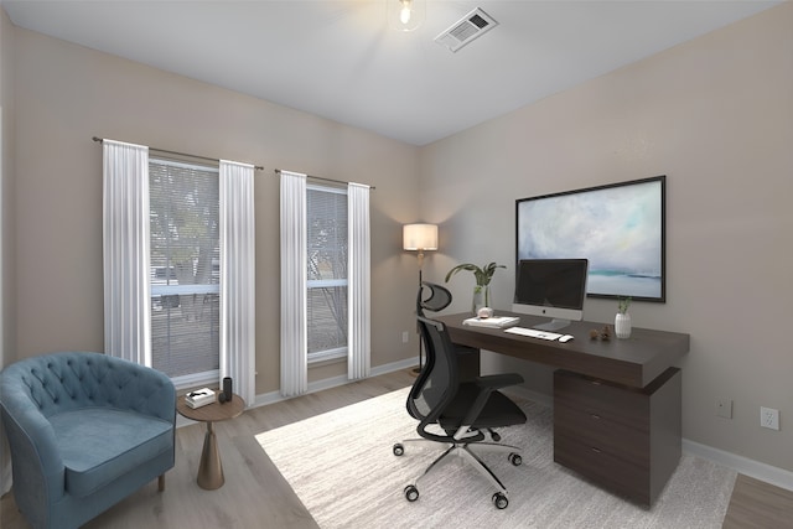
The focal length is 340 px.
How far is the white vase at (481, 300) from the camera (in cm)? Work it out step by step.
Edges: (477, 285), (477, 314)
Real size ≈ 29.5 cm
Size in pixels = 314 − 285 = 29 px
Distance = focal length × real size / size in pixels = 340 × 29.5 / 29 = 345.9 cm
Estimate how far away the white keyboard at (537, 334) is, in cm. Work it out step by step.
Edges: (506, 329), (560, 338)
Real size ≈ 37.1 cm
Size in pixels = √((560 − 506)² + (338 − 329)²) = 55 px
Distance = focal length × real size / size in pixels = 340 × 37.1 / 55 = 229.3 cm
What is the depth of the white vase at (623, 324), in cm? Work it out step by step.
Edges: (622, 313), (622, 338)
Real size ≈ 16.7 cm
Size in pixels = 338 − 313 = 25 px
Distance = focal length × real size / size in pixels = 340 × 16.7 / 25 = 227.1 cm
